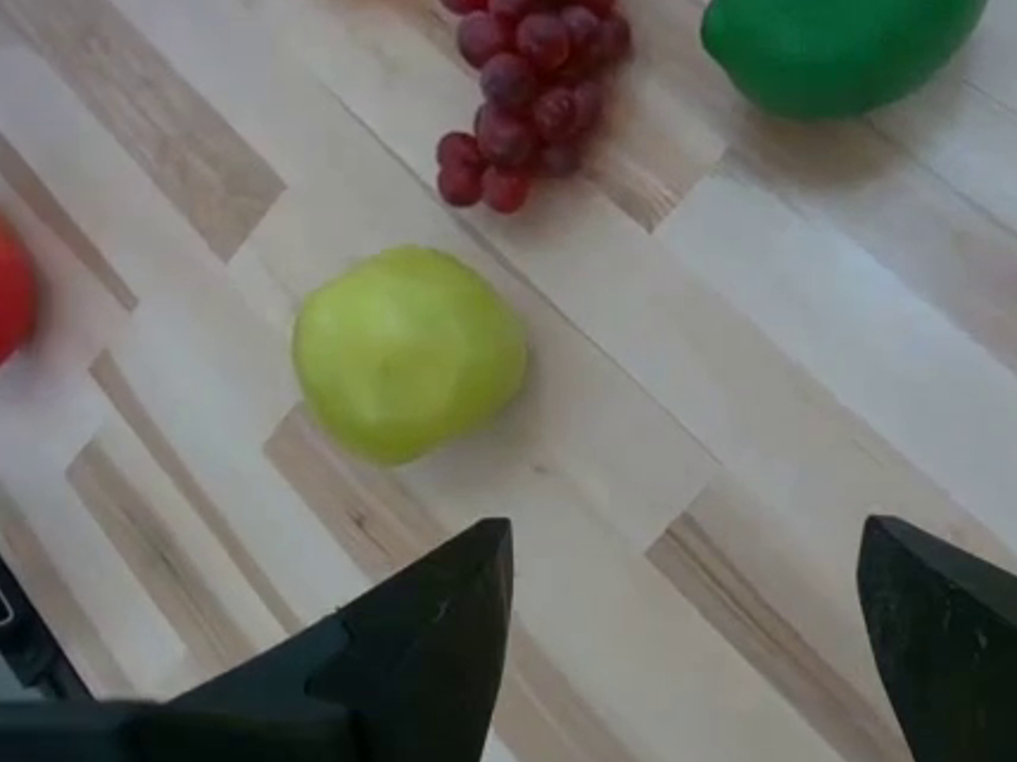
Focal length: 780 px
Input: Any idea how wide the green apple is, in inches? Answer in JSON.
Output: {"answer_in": 2.9}
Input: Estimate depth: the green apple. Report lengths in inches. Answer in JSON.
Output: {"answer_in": 9.7}
